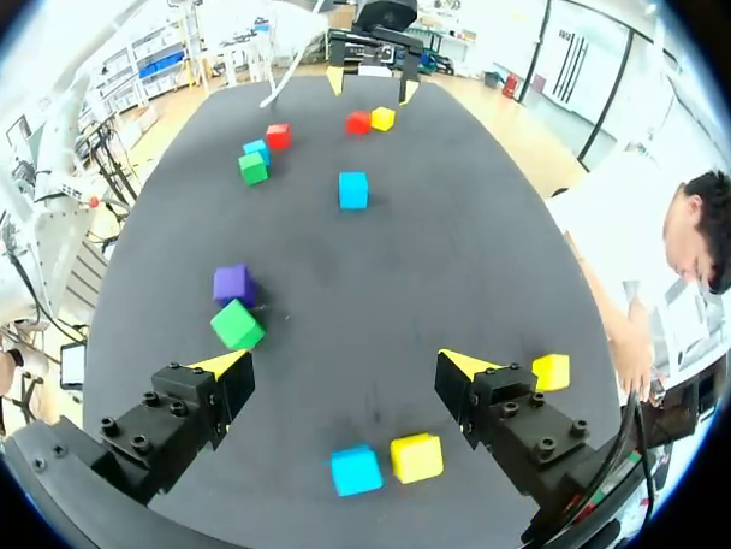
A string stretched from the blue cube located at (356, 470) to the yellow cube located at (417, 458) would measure 0.04 metres.
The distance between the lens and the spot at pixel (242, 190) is 0.29 metres.
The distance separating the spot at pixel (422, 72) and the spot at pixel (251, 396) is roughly 4.25 metres.
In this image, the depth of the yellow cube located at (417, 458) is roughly 0.14 metres.
